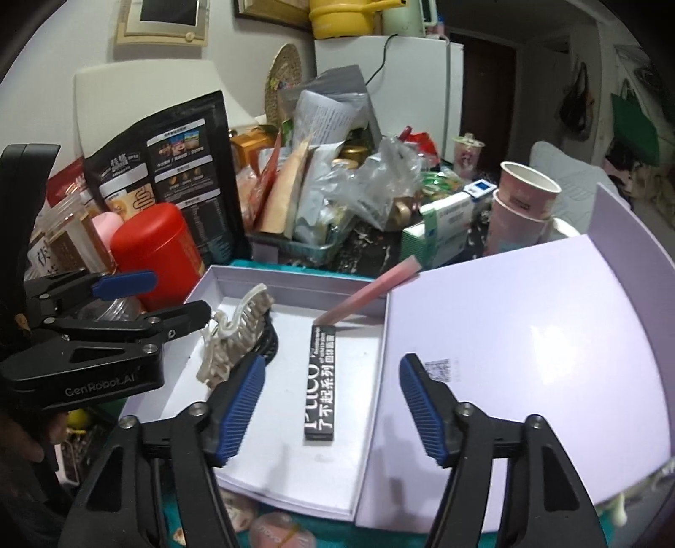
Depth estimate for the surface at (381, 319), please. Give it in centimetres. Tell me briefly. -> The depth of the surface at (381, 319) is 29.6 cm.
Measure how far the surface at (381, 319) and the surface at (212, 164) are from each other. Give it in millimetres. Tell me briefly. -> distance from the surface at (381, 319) to the surface at (212, 164) is roughly 293 mm
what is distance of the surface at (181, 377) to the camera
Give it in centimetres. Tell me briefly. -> The surface at (181, 377) is at a depth of 25.2 cm.
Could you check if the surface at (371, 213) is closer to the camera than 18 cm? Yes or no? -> No.
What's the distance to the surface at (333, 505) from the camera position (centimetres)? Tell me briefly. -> The range from the camera to the surface at (333, 505) is 16.0 cm.
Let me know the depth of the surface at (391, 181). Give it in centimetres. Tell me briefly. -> The surface at (391, 181) appears at a camera distance of 32.5 cm.
